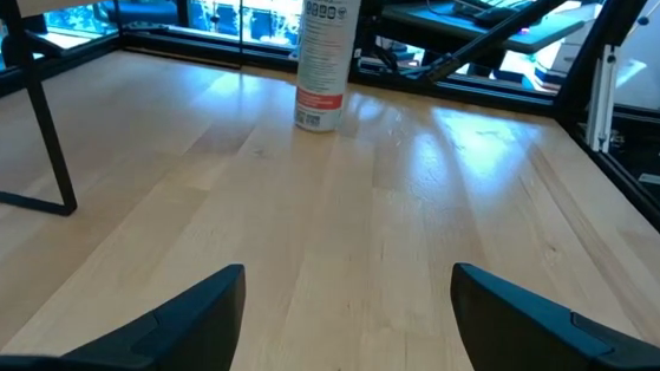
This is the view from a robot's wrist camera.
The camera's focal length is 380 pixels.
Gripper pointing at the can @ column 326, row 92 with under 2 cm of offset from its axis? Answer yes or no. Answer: no
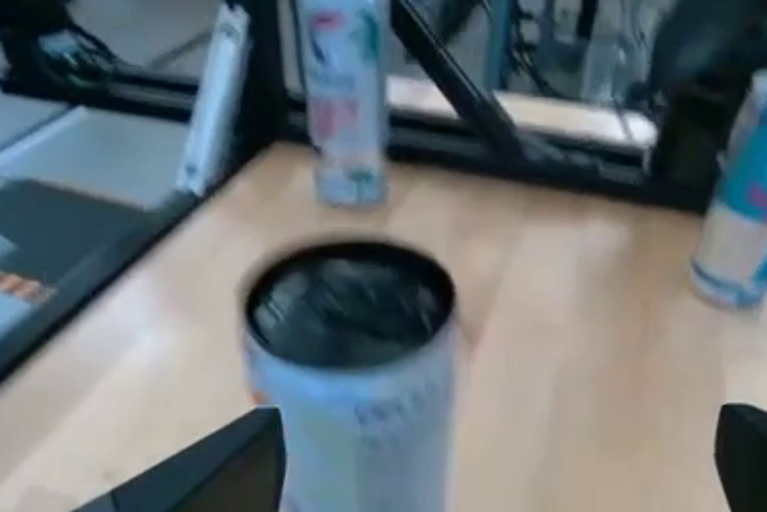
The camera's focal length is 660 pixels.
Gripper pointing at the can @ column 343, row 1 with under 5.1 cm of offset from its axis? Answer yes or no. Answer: no
